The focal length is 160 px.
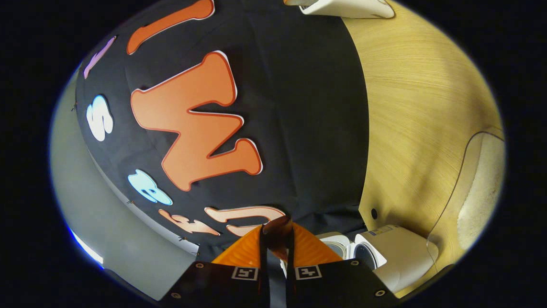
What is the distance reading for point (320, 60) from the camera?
11.66 inches

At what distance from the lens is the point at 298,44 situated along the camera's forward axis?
0.883 ft

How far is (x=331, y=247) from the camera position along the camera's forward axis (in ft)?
1.137

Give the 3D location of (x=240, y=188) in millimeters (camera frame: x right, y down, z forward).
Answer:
(-102, 117, 448)

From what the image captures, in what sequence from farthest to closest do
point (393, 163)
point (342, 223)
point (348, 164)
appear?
1. point (342, 223)
2. point (348, 164)
3. point (393, 163)

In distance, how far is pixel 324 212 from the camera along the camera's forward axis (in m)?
0.598

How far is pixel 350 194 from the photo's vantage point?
21.66 inches

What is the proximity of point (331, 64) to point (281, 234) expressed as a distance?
0.407 m

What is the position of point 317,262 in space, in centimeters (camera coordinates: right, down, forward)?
(2.7, 7.6, 6.9)

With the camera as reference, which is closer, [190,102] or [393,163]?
[190,102]

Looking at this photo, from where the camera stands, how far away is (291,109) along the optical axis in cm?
34.7

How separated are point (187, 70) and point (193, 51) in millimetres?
57

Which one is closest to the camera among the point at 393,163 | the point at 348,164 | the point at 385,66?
the point at 385,66

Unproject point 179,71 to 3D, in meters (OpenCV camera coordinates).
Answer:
(-0.223, -0.225, 0.261)

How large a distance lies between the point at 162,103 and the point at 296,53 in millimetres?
358

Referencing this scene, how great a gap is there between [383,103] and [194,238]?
120.7 centimetres

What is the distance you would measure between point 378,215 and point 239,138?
1.998 feet

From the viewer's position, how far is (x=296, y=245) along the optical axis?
0.092 meters

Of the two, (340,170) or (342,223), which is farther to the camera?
(342,223)

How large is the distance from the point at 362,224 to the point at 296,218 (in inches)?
17.55

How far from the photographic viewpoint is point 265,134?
370mm

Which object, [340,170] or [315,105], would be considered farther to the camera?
[340,170]

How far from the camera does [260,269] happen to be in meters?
0.064
